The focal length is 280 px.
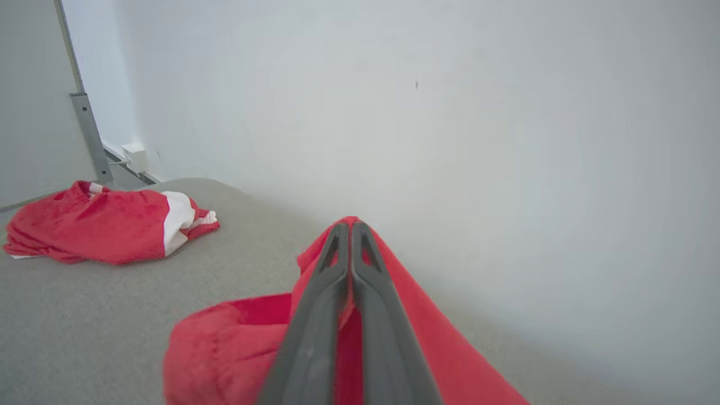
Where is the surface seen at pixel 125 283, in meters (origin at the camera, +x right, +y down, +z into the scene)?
(-0.269, 0.095, 0.310)

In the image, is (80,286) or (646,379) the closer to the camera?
(80,286)

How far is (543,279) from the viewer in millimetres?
441

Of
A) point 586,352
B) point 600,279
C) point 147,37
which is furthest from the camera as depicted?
point 147,37

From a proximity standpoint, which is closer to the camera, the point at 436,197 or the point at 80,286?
the point at 80,286

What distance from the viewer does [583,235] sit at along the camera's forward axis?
15.55 inches

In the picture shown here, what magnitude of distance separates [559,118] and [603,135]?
58mm

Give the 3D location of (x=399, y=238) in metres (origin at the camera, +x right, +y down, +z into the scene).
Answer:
(0.079, 0.072, 0.539)

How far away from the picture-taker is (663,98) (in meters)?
0.309

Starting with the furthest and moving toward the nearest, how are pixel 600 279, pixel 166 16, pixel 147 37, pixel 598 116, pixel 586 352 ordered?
pixel 147 37 > pixel 166 16 > pixel 586 352 > pixel 600 279 > pixel 598 116

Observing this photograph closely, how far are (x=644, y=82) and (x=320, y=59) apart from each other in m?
0.465

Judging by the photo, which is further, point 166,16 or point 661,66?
point 166,16

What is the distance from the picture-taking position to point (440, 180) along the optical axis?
0.464 m

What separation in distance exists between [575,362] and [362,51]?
25.41 inches

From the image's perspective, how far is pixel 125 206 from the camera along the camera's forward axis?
14.73 inches

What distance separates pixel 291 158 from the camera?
0.596m

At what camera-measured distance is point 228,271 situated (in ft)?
1.172

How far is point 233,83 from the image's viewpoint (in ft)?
1.979

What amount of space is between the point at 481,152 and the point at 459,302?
28.9cm

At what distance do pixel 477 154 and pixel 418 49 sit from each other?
18.5 cm

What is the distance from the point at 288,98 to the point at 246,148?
18.2cm

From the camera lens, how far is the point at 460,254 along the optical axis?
0.492 meters

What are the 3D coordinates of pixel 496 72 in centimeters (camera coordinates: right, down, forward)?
(19.3, -18.1, 38.0)
